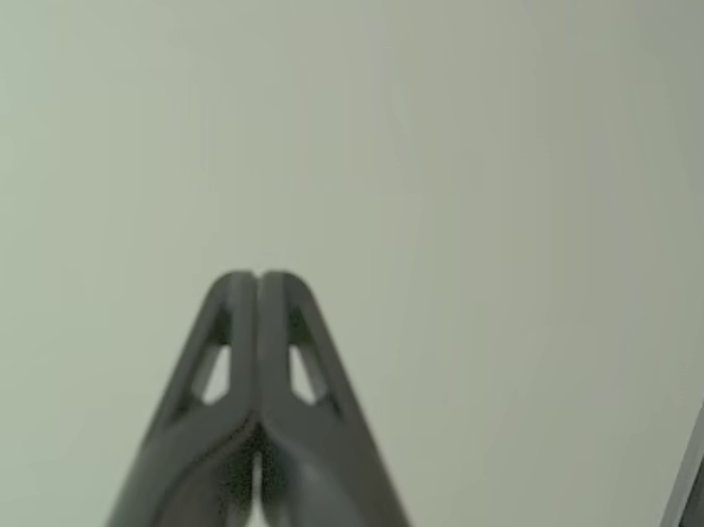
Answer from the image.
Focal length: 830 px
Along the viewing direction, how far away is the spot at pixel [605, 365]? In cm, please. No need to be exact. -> 89
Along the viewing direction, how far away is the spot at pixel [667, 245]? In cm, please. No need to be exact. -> 82
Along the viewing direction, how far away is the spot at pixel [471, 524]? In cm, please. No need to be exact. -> 100
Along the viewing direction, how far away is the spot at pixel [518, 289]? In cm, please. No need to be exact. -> 83
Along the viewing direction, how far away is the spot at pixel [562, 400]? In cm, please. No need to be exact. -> 91
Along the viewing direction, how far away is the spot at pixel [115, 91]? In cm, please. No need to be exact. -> 70
